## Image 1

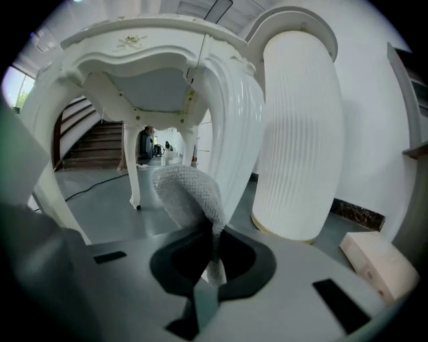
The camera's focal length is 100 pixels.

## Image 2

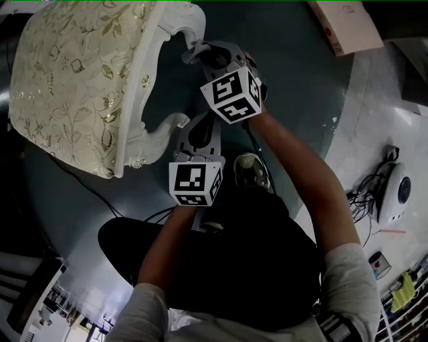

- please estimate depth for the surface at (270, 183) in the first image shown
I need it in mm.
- 285mm
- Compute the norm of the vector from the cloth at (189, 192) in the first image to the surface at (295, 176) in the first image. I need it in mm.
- 259mm
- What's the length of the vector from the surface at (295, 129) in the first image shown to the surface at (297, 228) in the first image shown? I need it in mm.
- 263mm
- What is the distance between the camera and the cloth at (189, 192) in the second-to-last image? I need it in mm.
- 86mm
